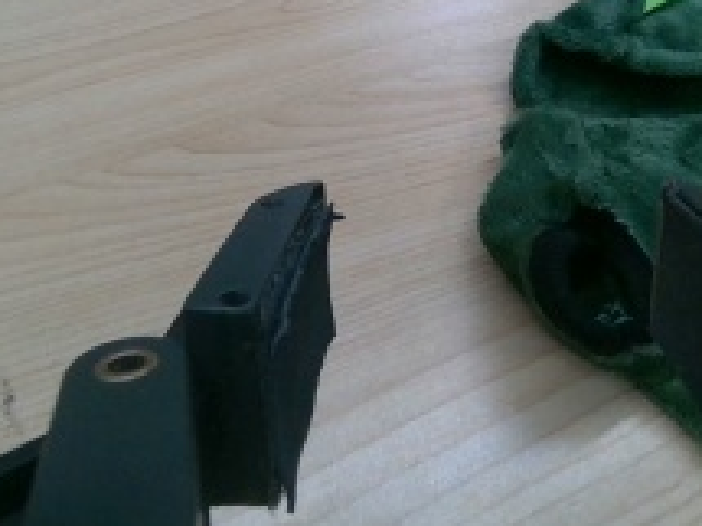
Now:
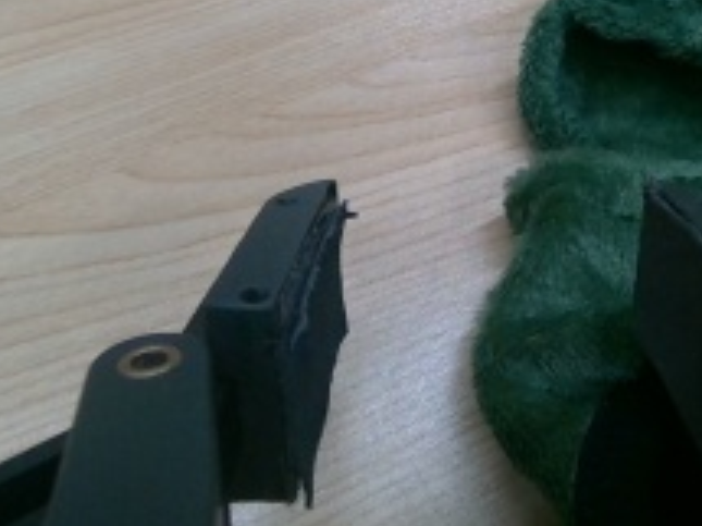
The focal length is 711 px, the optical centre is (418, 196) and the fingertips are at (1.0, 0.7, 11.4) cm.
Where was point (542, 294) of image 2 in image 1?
[520, 182]
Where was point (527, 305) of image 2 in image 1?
[511, 188]
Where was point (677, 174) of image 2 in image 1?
[603, 124]
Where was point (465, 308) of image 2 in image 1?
[474, 199]
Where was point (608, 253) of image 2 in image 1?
[560, 164]
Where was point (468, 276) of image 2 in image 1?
[476, 185]
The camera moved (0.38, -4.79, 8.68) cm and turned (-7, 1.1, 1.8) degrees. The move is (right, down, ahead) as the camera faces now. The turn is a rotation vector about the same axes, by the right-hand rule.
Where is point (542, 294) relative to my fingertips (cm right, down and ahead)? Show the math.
In image 1: (520, 182)
Lens distortion: small
Corrected for the turn = (520, 182) rotated by (7, -1.1, -1.8) degrees = (505, 92)
Shift in y = 92 - 294 = -202 px
Pixels from centre = 92 - 196 = -104 px
Depth = (focal length * move down - pixels from centre * move ahead) / shift = (711 * (-4.79) - (-104) * 8.68) / (-202) = (-3405.69 - (-902.72)) / (-202) = -2502.97 / (-202) = 12.4 cm
Right of the camera = (x - centre x) * depth / focal length = (542 - 418) * 12.4 / 711 = 2.2 cm
Down from the camera = (y - centre y) * depth / focal length = (294 - 196) * 12.4 / 711 = 1.7 cm
Offset = (right, down, depth) - fingertips = (2.2, 1.7, 12.4) - (1.0, 0.7, 11.4) = (1.2, 1.0, 1.0) cm
Between the fingers? maybe
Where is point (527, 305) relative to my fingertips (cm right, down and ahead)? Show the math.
In image 1: (511, 188)
Lens distortion: small
Corrected for the turn = (511, 188) rotated by (7, -1.1, -1.8) degrees = (496, 98)
Shift in y = 98 - 305 = -207 px
Pixels from centre = 98 - 196 = -98 px
Depth = (focal length * move down - pixels from centre * move ahead) / shift = (711 * (-4.79) - (-98) * 8.68) / (-207) = (-3405.69 - (-850.64)) / (-207) = -2555.05 / (-207) = 12.3 cm
Right of the camera = (x - centre x) * depth / focal length = (527 - 418) * 12.3 / 711 = 1.9 cm
Down from the camera = (y - centre y) * depth / focal length = (305 - 196) * 12.3 / 711 = 1.9 cm
Offset = (right, down, depth) - fingertips = (1.9, 1.9, 12.3) - (1.0, 0.7, 11.4) = (0.9, 1.2, 0.9) cm
Between the fingers? maybe
